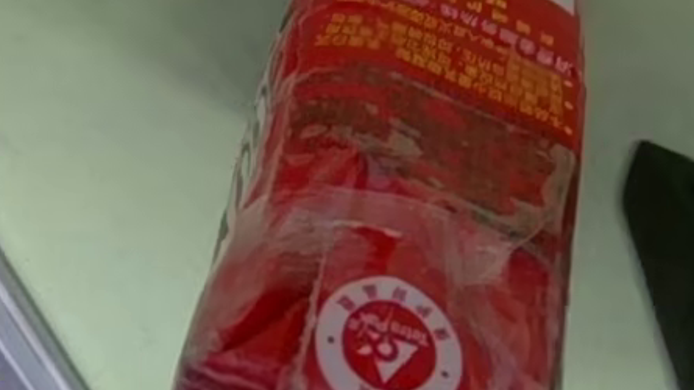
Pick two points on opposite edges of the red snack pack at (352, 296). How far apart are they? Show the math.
Actual size ~ 3.0 cm
Edges: (217, 256), (559, 358)
Size in pixels = sqrt((559 - 217)**2 + (358 - 256)**2) = 357 px
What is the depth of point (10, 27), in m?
0.177
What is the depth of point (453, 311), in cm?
8.2
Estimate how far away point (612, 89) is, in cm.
14.8
